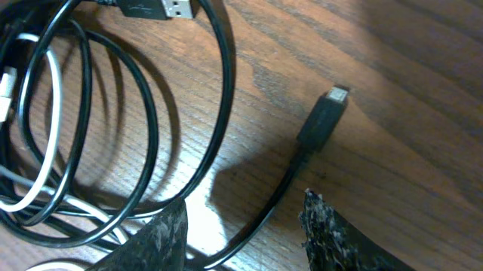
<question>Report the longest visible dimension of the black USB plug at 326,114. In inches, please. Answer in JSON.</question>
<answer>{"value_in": 1.2}</answer>
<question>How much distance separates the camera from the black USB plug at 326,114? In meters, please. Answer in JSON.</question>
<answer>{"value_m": 0.099}</answer>
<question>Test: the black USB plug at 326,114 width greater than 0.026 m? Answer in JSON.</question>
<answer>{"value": false}</answer>
